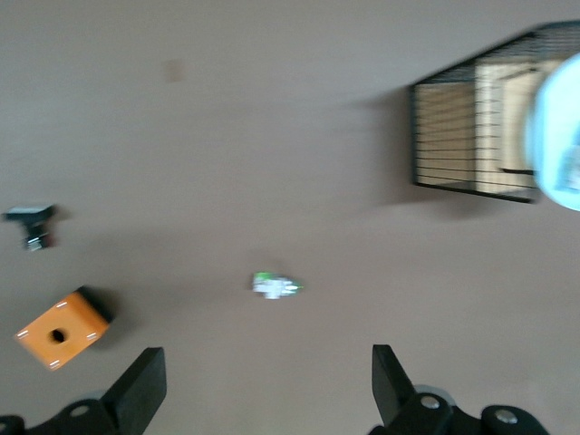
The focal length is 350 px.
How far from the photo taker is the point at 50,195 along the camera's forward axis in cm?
50.7

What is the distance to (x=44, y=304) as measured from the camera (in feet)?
1.757

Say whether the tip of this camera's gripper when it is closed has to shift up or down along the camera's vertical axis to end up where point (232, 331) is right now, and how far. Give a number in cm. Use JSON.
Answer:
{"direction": "down", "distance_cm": 12.1}

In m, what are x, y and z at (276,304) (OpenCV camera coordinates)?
(-0.027, 0.138, 0.587)

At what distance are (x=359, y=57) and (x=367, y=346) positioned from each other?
1.588 feet

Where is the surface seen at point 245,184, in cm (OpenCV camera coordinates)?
(-7.4, -5.7, 54.3)

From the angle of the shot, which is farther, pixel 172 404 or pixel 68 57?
pixel 172 404

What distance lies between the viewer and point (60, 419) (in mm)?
100

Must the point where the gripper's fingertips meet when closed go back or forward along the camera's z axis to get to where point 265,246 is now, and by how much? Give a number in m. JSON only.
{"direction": "forward", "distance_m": 0.402}

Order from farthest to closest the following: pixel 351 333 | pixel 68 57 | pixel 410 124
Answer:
pixel 351 333
pixel 410 124
pixel 68 57

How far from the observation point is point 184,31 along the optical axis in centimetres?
49.2

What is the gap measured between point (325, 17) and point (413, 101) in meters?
0.184

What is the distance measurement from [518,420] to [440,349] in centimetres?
62.4

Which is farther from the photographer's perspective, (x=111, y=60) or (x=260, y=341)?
(x=260, y=341)

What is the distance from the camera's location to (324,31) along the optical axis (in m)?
0.519

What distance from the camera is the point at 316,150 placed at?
21.64 inches

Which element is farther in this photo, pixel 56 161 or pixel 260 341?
pixel 260 341

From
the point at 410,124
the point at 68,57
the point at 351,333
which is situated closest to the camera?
the point at 68,57

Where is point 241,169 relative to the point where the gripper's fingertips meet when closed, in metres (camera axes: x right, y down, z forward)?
(-0.068, -0.141, 0.375)

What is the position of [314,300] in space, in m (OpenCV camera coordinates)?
(0.037, 0.134, 0.595)

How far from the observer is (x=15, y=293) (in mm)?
526

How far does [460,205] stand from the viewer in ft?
1.970

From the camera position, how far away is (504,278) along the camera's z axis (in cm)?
63.9

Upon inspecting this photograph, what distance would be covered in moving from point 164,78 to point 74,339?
1.272 feet

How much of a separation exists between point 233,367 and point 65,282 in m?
0.299

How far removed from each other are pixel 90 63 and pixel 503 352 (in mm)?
854

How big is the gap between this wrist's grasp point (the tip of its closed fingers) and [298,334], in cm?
45.9
